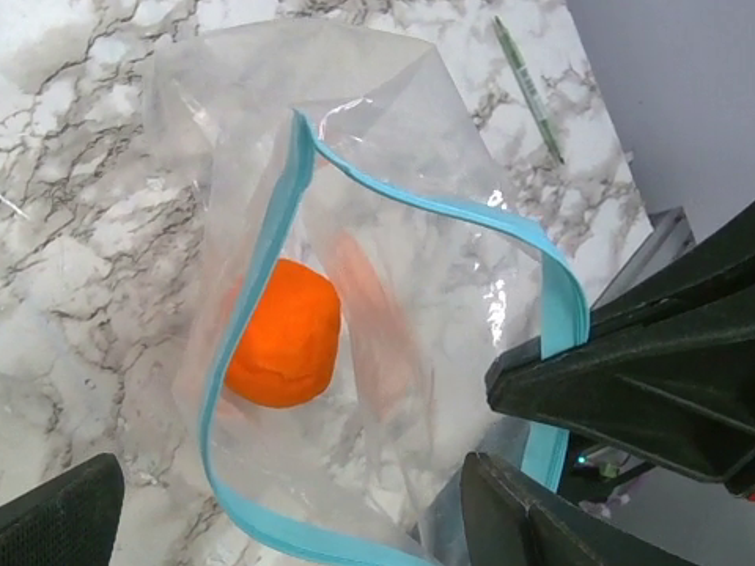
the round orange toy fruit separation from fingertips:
175 mm
